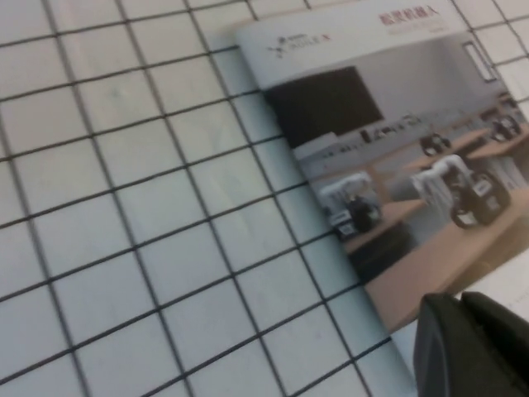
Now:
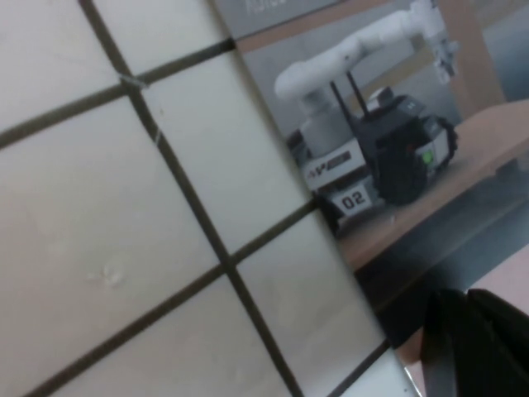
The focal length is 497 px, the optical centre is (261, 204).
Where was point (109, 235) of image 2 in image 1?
[263, 234]
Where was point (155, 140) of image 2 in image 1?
[278, 208]
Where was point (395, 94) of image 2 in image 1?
[359, 196]
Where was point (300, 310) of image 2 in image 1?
[325, 268]
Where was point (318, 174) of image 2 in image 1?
[334, 220]
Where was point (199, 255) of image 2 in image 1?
[290, 244]
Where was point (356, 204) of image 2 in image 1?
[348, 231]
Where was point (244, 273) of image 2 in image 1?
[305, 252]
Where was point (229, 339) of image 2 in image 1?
[299, 272]
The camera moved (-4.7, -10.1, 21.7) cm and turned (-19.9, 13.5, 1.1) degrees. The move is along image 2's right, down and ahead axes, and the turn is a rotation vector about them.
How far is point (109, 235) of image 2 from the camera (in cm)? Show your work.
In image 1: (263, 234)
Lens distortion: small
Without the rotation = (263, 234) rotated by (19.9, -13.5, -1.1) degrees = (139, 56)
Shift in y = 56 - 235 = -179 px
Pixels from centre = 56 - 204 = -148 px
Depth = (focal length * move down - pixels from centre * move ahead) / shift = (497 * (-10.1) - (-148) * 21.7) / (-179) = (-5019.7 - (-3211.6)) / (-179) = -1808.1 / (-179) = 10.1 cm
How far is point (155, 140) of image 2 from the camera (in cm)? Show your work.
In image 1: (278, 208)
Lens distortion: small
Without the rotation = (278, 208) rotated by (19.9, -13.5, -1.1) degrees = (154, 27)
Shift in y = 27 - 140 = -113 px
Pixels from centre = 27 - 204 = -177 px
Depth = (focal length * move down - pixels from centre * move ahead) / shift = (497 * (-10.1) - (-177) * 21.7) / (-113) = (-5019.7 - (-3840.9)) / (-113) = -1178.8 / (-113) = 10.4 cm
